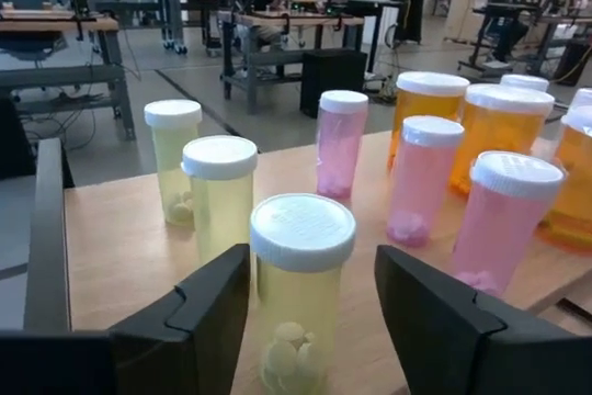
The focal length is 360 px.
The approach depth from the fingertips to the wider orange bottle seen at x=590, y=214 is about 3 inches.
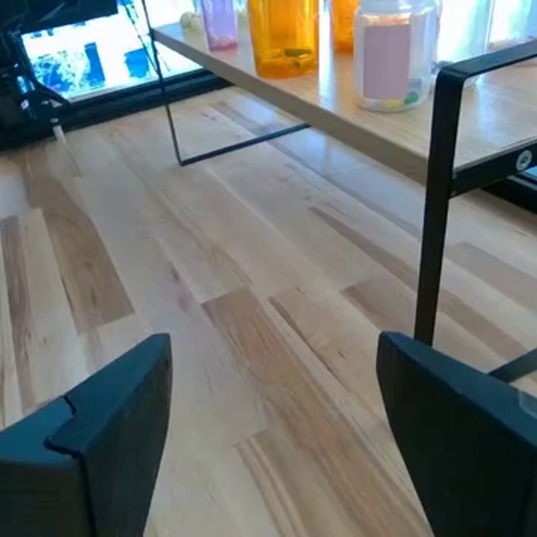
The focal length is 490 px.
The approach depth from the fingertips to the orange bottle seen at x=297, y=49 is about 8 inches.
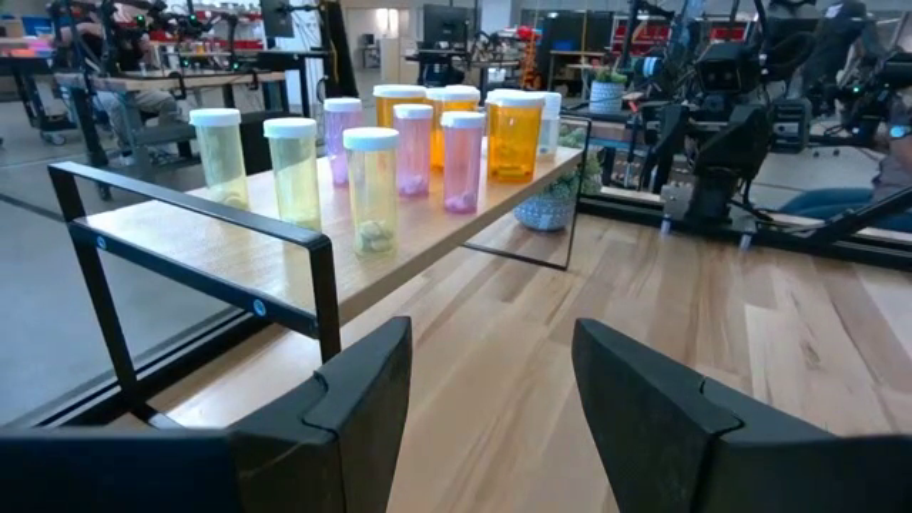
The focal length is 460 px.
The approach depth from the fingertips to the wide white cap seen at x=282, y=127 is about 6 inches.
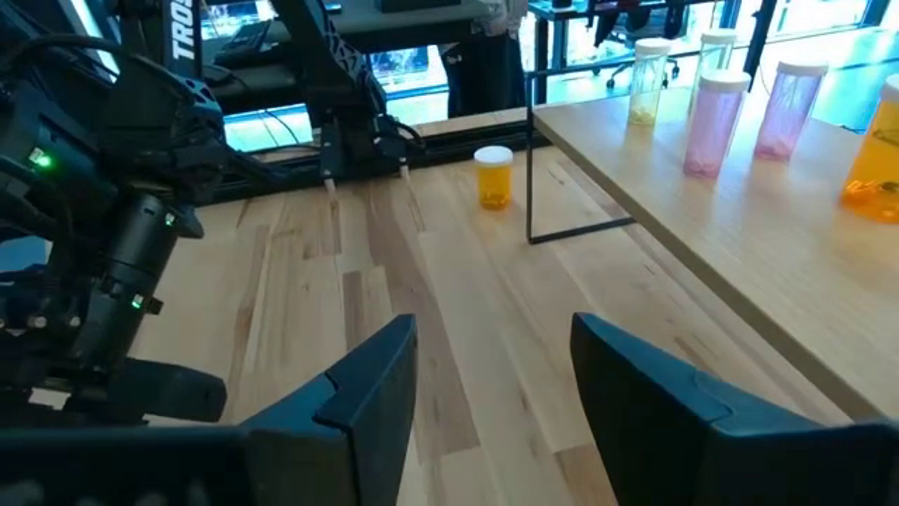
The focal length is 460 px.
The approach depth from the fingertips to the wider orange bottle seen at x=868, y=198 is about 6 inches.
